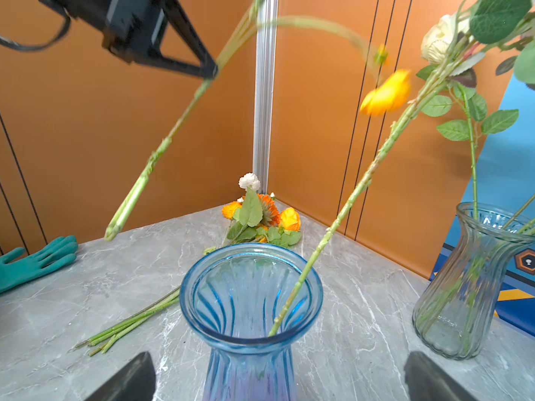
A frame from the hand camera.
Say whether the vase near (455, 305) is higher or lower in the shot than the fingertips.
Higher

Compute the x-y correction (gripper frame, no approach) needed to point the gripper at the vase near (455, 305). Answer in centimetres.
right by 26.5, then down by 19.4

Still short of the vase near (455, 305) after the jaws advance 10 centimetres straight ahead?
Yes

